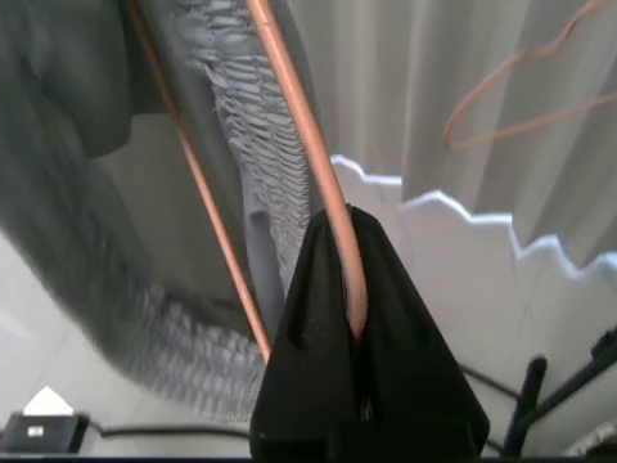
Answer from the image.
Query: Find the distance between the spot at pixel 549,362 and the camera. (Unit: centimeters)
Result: 105.4 cm
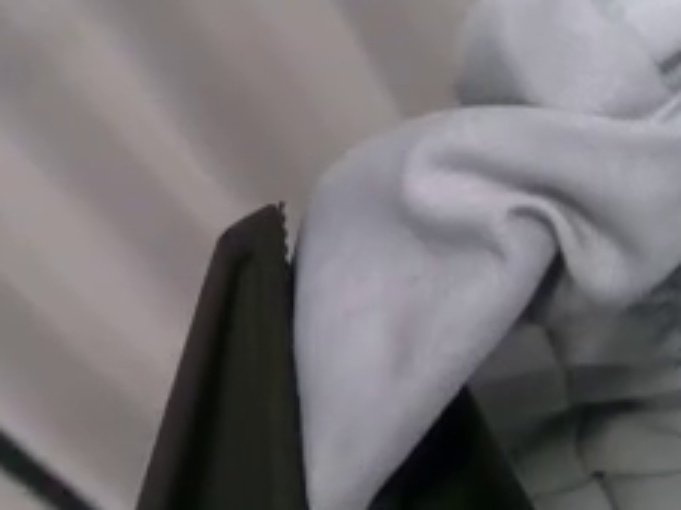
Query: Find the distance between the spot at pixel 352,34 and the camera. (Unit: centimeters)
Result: 115.2 cm
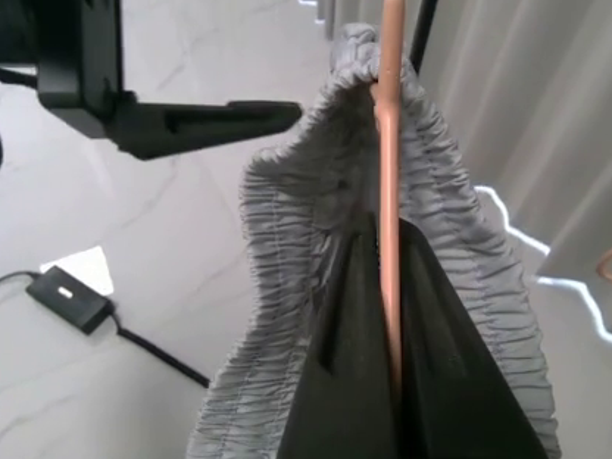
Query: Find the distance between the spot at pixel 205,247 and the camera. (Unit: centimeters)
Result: 135.1 cm
